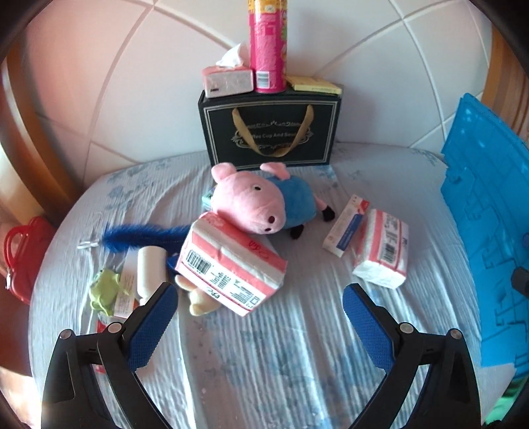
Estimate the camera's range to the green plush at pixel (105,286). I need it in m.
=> 0.25
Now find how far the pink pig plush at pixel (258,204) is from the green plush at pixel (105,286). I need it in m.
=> 0.28
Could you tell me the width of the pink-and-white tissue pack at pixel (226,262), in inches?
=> 5
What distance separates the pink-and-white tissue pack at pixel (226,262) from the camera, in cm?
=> 22
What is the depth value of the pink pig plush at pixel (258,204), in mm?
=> 226
